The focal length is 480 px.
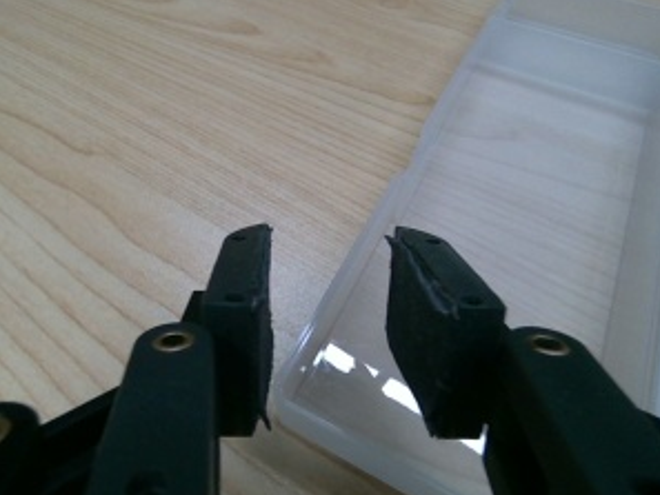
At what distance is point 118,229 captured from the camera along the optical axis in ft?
0.475

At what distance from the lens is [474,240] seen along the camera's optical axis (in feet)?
0.504

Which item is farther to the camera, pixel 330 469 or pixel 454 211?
pixel 454 211

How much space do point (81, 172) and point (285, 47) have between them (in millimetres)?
101

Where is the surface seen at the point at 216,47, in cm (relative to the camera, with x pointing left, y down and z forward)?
(4.8, -8.5, 20.2)

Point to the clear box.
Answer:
(541, 172)

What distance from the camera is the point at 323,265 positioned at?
14.4 centimetres

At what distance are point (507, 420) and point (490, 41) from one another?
0.627 feet

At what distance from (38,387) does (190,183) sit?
2.99 inches

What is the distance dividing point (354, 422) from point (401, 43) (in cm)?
16.4

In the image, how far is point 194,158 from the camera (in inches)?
6.48

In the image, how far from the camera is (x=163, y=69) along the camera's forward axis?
7.53 inches

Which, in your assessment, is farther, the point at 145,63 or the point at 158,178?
the point at 145,63

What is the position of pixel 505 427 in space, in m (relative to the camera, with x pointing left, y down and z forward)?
(-0.025, 0.026, 0.072)

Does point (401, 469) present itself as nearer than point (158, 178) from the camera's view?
Yes

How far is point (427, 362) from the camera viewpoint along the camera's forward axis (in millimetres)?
83

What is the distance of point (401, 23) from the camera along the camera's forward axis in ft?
0.726

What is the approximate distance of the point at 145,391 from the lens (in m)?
0.060
